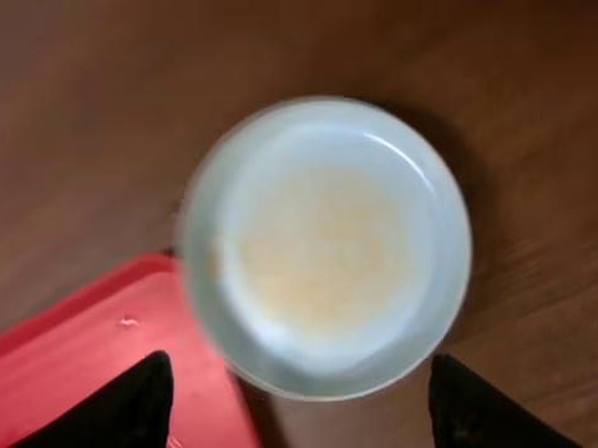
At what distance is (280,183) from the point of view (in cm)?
29.3

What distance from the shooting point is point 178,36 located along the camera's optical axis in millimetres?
344

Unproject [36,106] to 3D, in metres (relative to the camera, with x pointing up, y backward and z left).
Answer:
(0.117, -0.398, 0.260)

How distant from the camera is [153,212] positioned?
1.105 ft

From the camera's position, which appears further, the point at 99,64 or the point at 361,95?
the point at 99,64

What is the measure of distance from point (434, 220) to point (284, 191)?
105mm

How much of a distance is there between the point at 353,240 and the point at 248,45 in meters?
0.177

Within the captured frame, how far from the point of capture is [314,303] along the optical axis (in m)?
0.278

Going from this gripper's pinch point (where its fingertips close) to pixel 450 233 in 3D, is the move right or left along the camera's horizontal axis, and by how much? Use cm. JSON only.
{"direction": "right", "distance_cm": 9.2}

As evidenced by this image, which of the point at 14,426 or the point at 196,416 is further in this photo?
the point at 14,426

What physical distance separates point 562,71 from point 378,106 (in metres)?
0.112

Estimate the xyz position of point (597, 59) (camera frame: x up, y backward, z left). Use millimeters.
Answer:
(98, -235, -177)

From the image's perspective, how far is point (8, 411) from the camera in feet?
1.218

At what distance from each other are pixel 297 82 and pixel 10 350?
359 mm

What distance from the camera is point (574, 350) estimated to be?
0.227m

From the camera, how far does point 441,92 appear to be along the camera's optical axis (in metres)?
0.265

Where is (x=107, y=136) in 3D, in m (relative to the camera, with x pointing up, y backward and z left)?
(0.079, -0.362, 0.172)

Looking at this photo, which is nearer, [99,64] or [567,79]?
[567,79]

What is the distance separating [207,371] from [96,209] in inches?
6.90

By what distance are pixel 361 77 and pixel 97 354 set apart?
1.010 feet

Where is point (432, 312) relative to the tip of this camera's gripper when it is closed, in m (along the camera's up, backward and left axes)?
(-0.020, -0.153, -0.082)

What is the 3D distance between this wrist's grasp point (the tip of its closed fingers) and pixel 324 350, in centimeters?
18.5

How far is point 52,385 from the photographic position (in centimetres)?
35.5

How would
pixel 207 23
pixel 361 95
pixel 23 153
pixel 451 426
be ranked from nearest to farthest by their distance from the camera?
pixel 451 426
pixel 361 95
pixel 207 23
pixel 23 153

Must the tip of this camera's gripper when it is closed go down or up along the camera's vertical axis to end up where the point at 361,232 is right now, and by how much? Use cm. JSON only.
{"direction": "up", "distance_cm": 2.9}

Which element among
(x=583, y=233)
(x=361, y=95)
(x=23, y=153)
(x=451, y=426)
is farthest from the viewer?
(x=23, y=153)

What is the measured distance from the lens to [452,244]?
243mm
